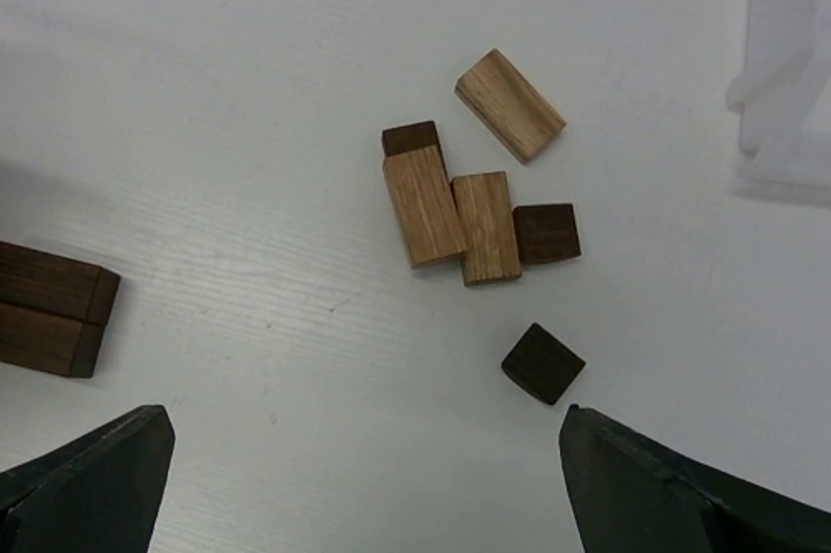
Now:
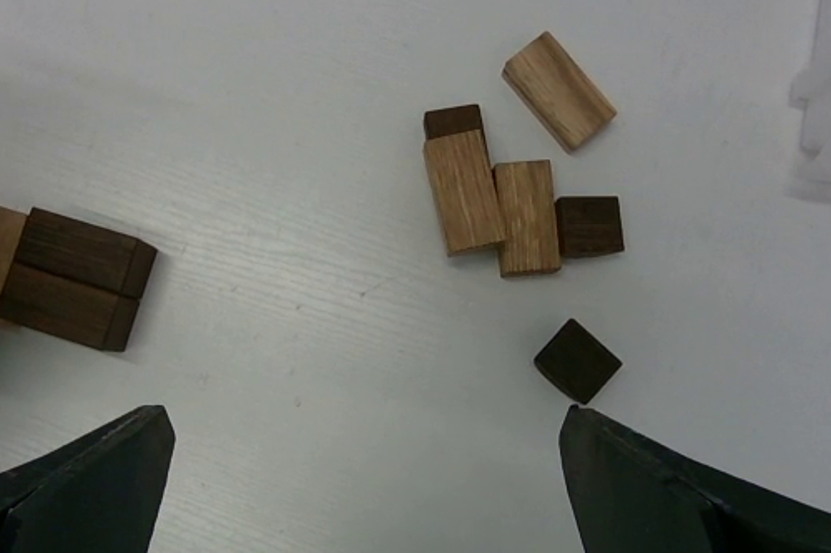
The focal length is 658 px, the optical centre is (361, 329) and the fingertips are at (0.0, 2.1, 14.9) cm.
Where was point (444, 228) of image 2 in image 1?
[407, 241]
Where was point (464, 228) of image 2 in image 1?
[426, 240]
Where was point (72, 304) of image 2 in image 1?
[36, 334]
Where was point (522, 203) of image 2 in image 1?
[481, 214]
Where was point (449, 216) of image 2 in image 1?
[411, 230]
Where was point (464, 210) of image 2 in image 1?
[426, 223]
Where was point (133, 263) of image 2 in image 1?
[97, 290]
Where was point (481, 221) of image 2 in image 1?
[442, 233]
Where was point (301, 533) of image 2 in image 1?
[284, 549]
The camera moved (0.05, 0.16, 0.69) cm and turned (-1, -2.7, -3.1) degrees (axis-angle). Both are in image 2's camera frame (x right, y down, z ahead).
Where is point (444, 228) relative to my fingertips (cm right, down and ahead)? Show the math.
Match in image 1: (407, 241)
Lens distortion: small
Without the rotation = (407, 241) rotated by (1, 2.7, 3.1) degrees = (443, 232)
Shift in y = 232 − 228 = 4 px, too small to triangulate
Depth by eye ≈ 33.1 cm
Right of the camera = (x − centre x) × depth / focal length = (444 − 361) × 33.1 / 658 = 4.2 cm
Down from the camera = (y − centre y) × depth / focal length = (228 − 329) × 33.1 / 658 = -5.1 cm
Offset = (right, down, depth) − fingertips = (4.2, -5.1, 33.1) − (0.0, 2.1, 14.9) = (4.2, -7.2, 18.2) cm
Between the fingers? no
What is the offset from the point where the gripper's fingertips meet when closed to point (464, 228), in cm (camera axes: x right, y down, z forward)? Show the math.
Match in image 1: (426, 240)
Lens distortion: small
Without the rotation = (426, 240) rotated by (1, 2.7, 3.1) degrees = (463, 232)
Shift in y = 232 − 228 = 4 px, too small to triangulate
Depth by eye ≈ 32.8 cm
Right of the camera = (x − centre x) × depth / focal length = (464 − 361) × 32.8 / 658 = 5.1 cm
Down from the camera = (y − centre y) × depth / focal length = (228 − 329) × 32.8 / 658 = -5.0 cm
Offset = (right, down, depth) − fingertips = (5.1, -5.0, 32.8) − (0.0, 2.1, 14.9) = (5.1, -7.1, 17.9) cm
Between the fingers? no
